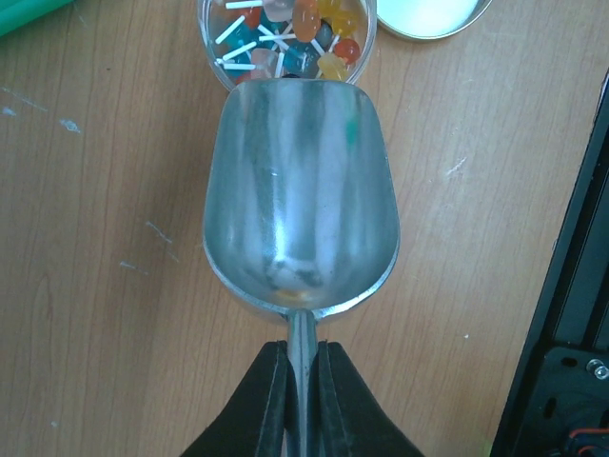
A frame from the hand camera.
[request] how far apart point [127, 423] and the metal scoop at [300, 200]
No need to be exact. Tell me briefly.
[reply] About 241mm.
